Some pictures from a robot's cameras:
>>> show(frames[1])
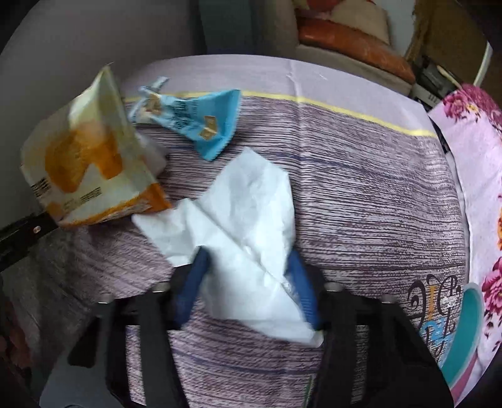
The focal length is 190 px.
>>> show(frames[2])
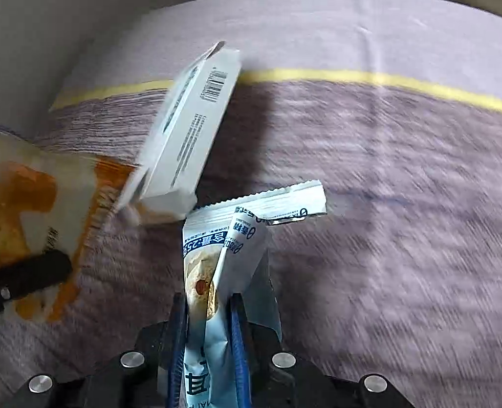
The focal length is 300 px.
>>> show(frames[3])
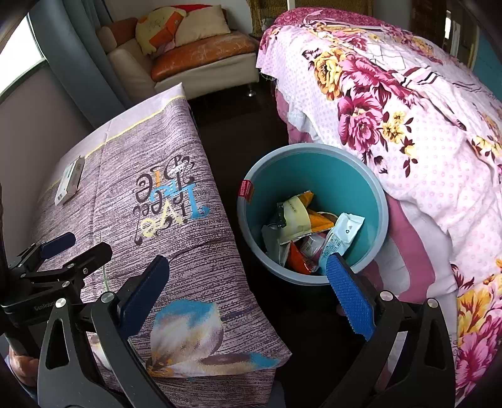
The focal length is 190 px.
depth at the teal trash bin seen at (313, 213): 0.37 m.
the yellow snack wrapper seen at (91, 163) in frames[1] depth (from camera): 0.10 m.
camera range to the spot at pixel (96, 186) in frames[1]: 0.11 m.
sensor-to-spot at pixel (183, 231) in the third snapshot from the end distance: 0.13 m.
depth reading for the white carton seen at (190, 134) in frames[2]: 0.18 m.
